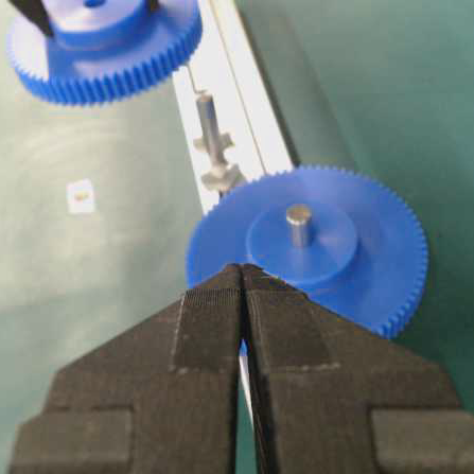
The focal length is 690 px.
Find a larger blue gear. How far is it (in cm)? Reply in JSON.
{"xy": [361, 267], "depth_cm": 34.1}
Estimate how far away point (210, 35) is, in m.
0.54
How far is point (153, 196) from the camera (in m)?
0.47
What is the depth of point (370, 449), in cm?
8.2
